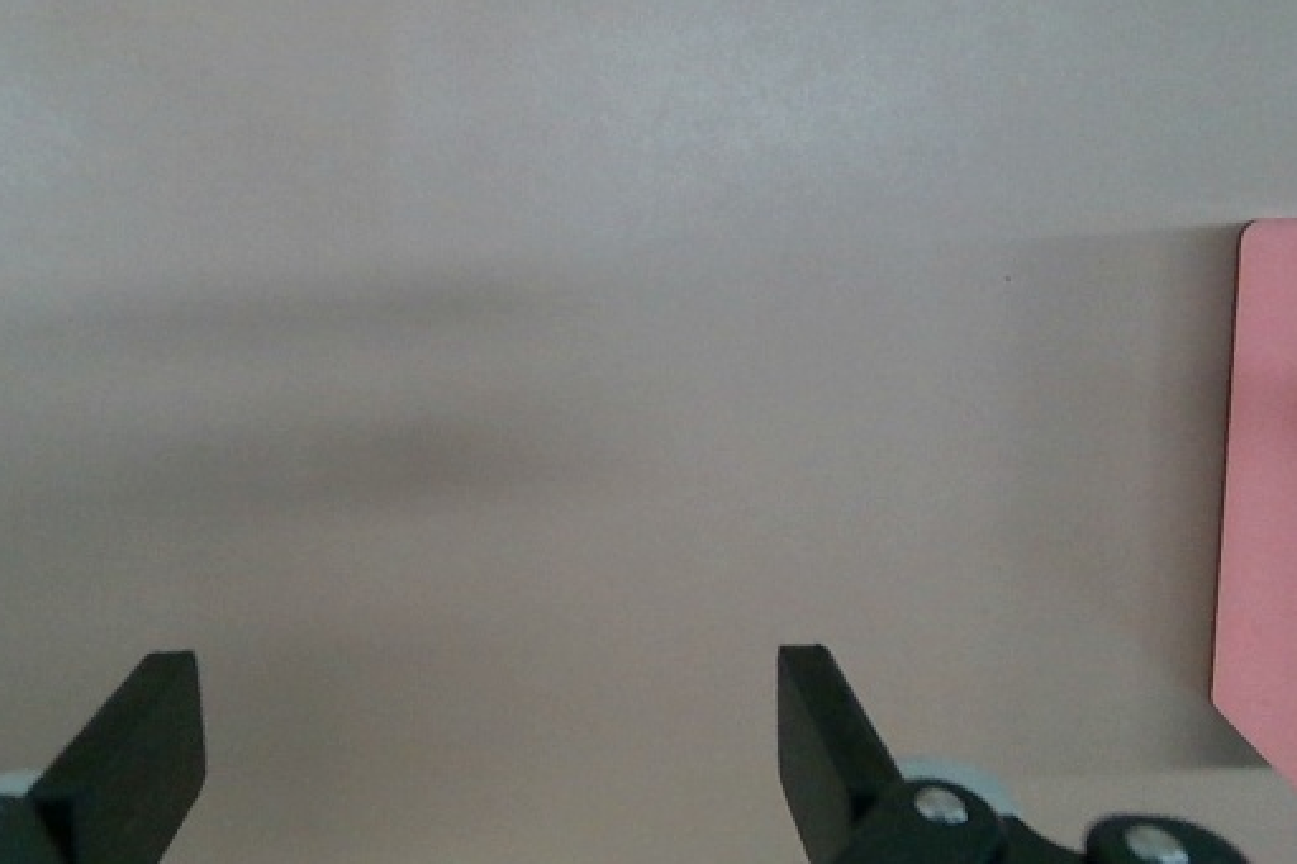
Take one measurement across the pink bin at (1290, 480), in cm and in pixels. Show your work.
Physical size ≈ 30.0 cm
Opposite edges: (1286, 219), (1286, 776)
Size in pixels = 776 - 219 = 557 px
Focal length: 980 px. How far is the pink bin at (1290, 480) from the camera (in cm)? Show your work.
Depth = focal length · physical size / size in pixels = 980 · 30.0 / 557 = 52.8 cm
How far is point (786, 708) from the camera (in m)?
0.144
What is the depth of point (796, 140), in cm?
55.5
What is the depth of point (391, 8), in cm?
54.8
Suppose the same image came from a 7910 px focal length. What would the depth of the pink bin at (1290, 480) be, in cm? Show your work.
Depth = focal length · physical size / size in pixels = 7910 · 30.0 / 557 = 426.0 cm
